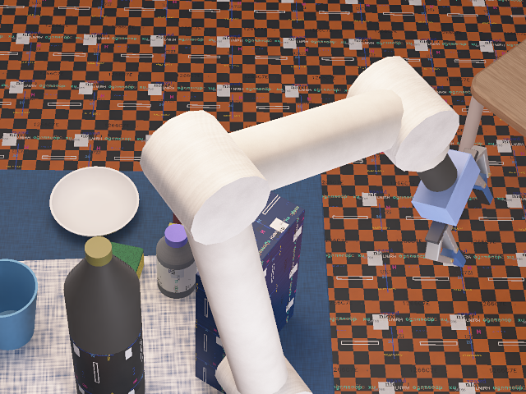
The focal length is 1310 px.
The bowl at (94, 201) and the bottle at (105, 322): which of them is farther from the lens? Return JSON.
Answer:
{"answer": "bowl"}
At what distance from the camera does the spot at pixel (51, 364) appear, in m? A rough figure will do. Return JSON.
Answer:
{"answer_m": 1.7}
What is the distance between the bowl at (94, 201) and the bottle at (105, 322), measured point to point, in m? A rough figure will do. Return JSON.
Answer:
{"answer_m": 0.4}
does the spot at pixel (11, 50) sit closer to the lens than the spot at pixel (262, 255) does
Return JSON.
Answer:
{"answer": false}
